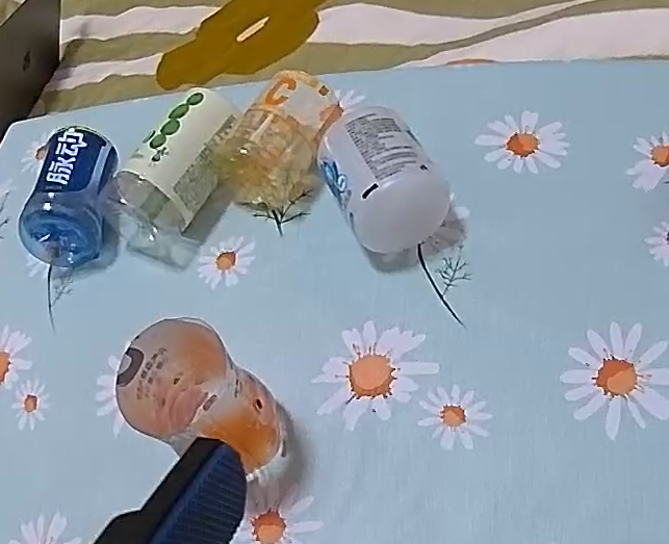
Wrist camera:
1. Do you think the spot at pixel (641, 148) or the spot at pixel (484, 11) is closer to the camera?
The spot at pixel (641, 148) is the nearer one.
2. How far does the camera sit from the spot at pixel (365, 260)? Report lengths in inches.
Roughly 15.8 in.
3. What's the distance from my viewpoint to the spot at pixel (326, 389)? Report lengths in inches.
Approximately 14.1 in.
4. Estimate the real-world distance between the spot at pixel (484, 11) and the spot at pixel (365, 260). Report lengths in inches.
Around 22.2 in, point to point.
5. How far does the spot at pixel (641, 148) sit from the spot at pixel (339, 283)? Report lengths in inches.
Somewhere around 8.9 in.
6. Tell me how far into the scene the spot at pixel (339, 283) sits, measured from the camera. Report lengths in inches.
Approximately 15.6 in.
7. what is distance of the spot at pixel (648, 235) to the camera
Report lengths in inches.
The depth is 14.1 in.
